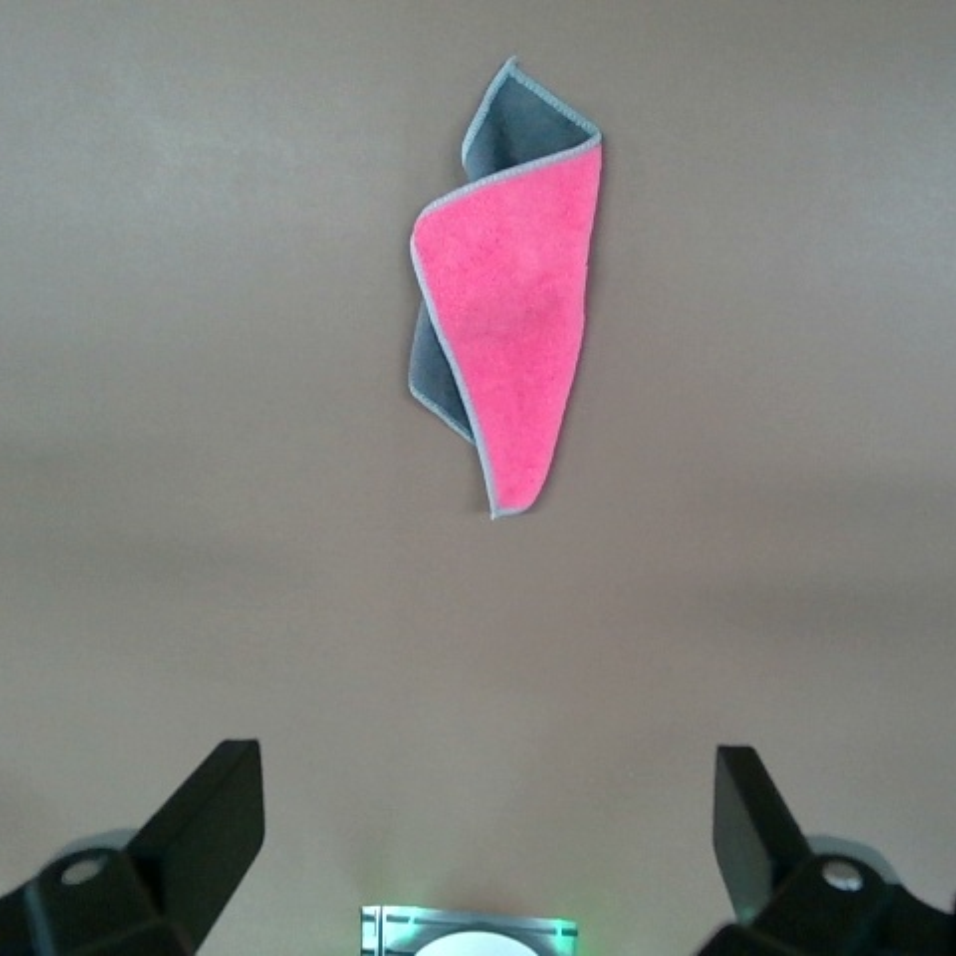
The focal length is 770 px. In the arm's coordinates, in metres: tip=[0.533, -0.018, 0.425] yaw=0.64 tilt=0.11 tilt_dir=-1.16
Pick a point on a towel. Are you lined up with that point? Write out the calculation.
Towel: at (498, 247)
Spot straight below the gripper: (541, 434)
Error right in the picture ≈ -0.028 m
Error up in the picture ≈ 0.133 m
Picture right, in the arm's axes = (cos(yaw), sin(yaw)) = (cos(0.64), sin(0.64)) = (0.802, 0.597)
Picture up, in the arm's axes = (-sin(yaw), cos(yaw)) = (-0.597, 0.802)
Move = error right × picture right + error up × picture up = -0.028 × (0.802, 0.597) + 0.133 × (-0.597, 0.802) = (-0.102, 0.090) m
Target = tip + move = (0.533, -0.018) + (-0.102, 0.090) = (0.431, 0.072) m
Length of the move = √((-0.102)² + 0.090²) = 0.136 m
Lined up (within 0.02 m)? 0.136 ≥ 0.02, so no
